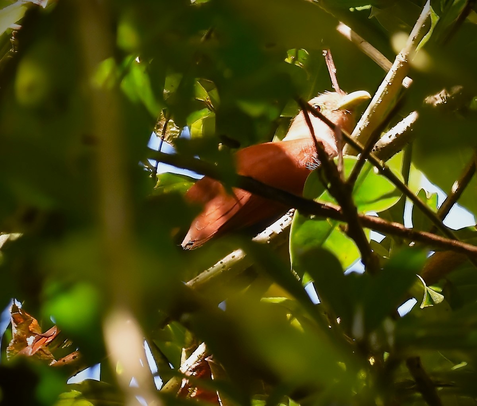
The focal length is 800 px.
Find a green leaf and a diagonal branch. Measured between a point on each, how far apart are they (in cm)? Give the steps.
Green leaf: at (390, 286), depth ≈ 57.7 cm
Diagonal branch: at (342, 198), depth ≈ 62.9 cm
Gap in the image plane ≈ 7.0 cm
Depth gap = 62.9 - 57.7 = 5.2 cm
Total distance = sqrt(gap in the image plane^2 + depth gap^2) = sqrt(7.0^2 + 5.2^2) = 8.7 cm
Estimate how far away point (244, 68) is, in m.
0.571
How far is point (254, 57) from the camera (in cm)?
56.8
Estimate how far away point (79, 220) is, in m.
0.552
